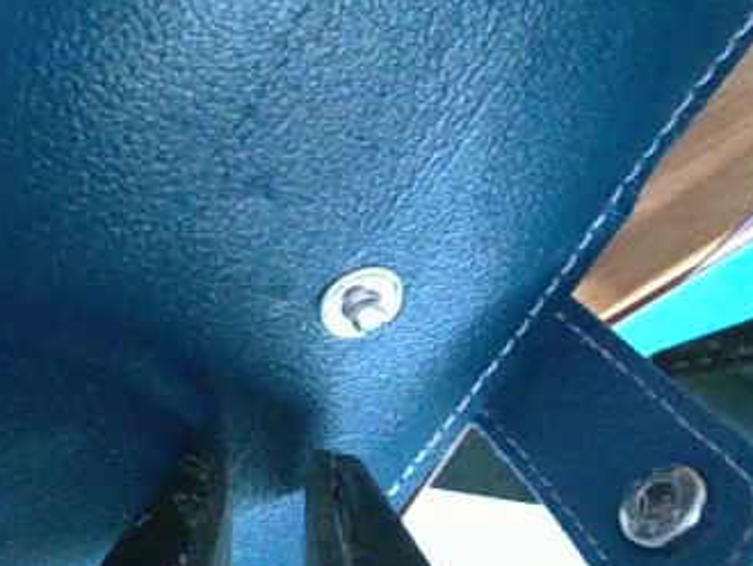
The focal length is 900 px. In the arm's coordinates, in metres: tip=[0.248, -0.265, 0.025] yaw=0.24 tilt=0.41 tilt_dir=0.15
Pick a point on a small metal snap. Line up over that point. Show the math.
Small metal snap: at (662, 507)
Going straight down, the gripper lands at: (261, 491)
Gap right in the image ≈ 0.031 m
Gap up in the image ≈ 0.009 m
Image right, in the arm's axes = (cos(yaw), sin(yaw)) = (cos(0.24), sin(0.24)) = (0.971, 0.238)
Image up, in the arm's axes = (-sin(yaw), cos(yaw)) = (-0.238, 0.971)
Move = gap right · image right + gap up · image up = 0.031 · (0.971, 0.238) + 0.009 · (-0.238, 0.971) = (0.028, 0.016) m
New position = tip + move = (0.248, -0.265) + (0.028, 0.016) = (0.276, -0.249) m
Length of the move = √(0.028² + 0.016²) = 0.032 m
Lined up to begin with (within 0.02 m)? 0.032 ≥ 0.02, so no
